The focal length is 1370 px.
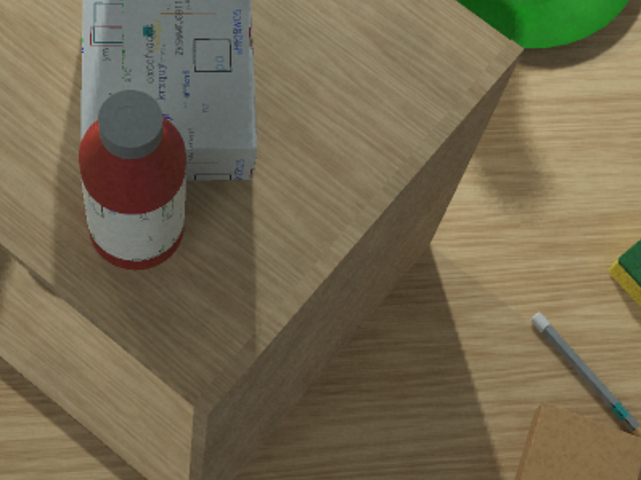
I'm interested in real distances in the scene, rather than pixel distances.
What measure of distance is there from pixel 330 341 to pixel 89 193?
338 mm

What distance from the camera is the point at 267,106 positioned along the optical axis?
795 millimetres

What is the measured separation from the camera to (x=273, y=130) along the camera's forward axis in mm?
790

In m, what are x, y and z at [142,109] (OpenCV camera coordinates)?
(-0.083, -0.061, 0.639)

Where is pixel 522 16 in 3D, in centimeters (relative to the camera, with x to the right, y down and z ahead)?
(18.0, -19.9, 121.0)

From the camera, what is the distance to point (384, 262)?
3.099 feet

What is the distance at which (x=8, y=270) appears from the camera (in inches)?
42.28

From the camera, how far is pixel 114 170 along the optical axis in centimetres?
65.2

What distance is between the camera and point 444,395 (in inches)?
42.63

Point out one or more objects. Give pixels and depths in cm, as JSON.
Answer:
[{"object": "box", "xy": [175, 55], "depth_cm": 75.3}]

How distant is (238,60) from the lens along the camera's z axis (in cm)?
75.6

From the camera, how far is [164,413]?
3.428 feet
